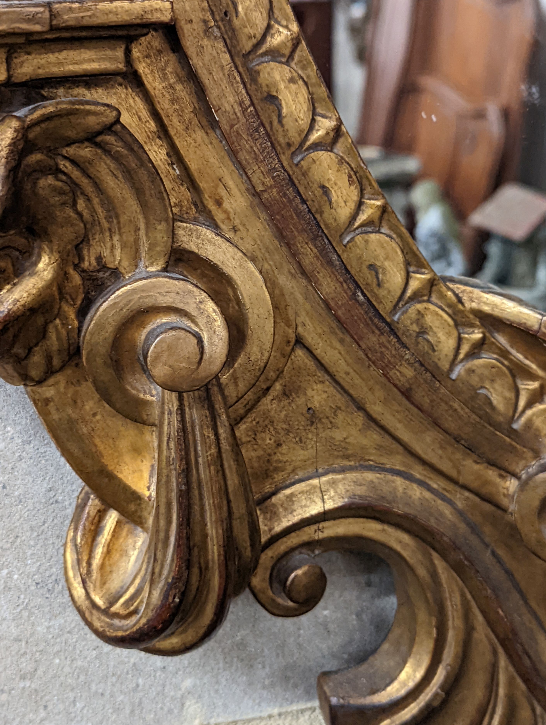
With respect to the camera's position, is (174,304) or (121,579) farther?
(121,579)

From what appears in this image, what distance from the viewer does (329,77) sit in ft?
2.30

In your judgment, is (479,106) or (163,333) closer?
(163,333)

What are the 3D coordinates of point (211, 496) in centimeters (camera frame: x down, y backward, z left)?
(8, -37, 4)

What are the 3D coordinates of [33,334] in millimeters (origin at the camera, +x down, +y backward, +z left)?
(-16, -337, 134)

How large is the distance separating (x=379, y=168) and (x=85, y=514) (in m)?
1.00

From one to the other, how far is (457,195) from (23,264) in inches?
51.1

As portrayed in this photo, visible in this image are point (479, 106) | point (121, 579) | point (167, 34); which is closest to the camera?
point (167, 34)

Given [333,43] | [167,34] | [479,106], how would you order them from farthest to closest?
[479,106]
[333,43]
[167,34]

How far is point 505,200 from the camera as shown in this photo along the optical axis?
1.40 meters

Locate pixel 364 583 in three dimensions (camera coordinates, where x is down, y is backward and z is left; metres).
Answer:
(0.19, -0.51, -0.08)

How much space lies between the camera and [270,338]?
388 millimetres

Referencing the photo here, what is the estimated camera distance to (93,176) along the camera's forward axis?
331 mm

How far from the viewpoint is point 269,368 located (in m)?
0.40

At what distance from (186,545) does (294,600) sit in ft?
0.32

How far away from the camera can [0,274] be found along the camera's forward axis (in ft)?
1.06

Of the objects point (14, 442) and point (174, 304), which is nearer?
point (174, 304)

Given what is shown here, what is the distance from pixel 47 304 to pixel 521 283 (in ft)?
4.37

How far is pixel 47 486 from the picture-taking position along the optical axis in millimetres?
451

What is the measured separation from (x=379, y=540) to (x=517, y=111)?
1.24m

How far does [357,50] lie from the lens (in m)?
1.32

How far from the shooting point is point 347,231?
1.28 ft

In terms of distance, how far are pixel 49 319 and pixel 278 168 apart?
163mm
